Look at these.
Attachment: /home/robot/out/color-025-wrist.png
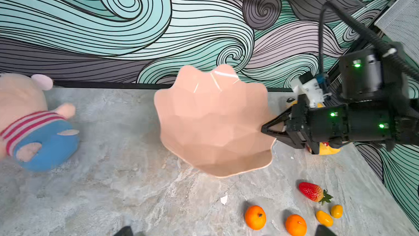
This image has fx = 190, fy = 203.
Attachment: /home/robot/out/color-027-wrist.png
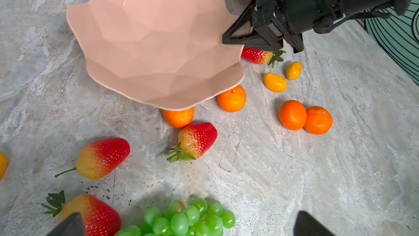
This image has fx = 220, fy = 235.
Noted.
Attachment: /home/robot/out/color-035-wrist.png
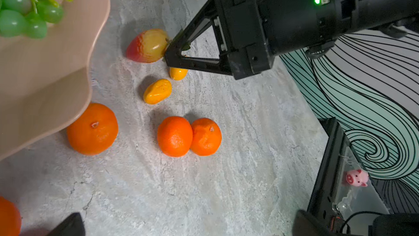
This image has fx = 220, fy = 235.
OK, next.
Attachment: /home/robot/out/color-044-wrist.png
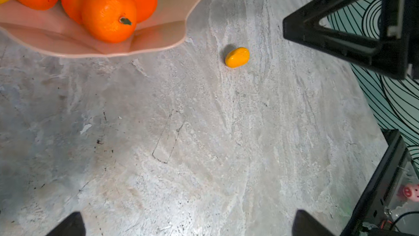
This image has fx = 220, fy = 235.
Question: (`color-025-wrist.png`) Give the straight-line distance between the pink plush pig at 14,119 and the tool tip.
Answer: 378 millimetres

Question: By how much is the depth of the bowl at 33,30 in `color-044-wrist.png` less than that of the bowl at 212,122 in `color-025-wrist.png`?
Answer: 252 millimetres

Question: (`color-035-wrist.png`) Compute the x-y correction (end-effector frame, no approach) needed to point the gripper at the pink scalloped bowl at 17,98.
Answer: Left 128 millimetres, up 12 millimetres

